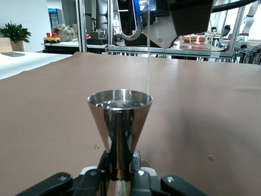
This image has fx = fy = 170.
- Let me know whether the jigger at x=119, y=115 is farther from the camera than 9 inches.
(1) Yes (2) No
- 2
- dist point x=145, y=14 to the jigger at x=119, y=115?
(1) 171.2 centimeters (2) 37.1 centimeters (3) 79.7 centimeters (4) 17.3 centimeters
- 4
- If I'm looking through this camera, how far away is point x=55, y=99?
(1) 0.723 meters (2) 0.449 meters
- 2
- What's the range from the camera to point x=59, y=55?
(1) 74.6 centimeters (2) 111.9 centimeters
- 2
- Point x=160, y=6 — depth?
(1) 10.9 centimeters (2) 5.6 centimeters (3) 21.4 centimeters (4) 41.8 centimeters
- 3
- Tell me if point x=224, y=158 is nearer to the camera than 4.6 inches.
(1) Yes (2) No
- 2
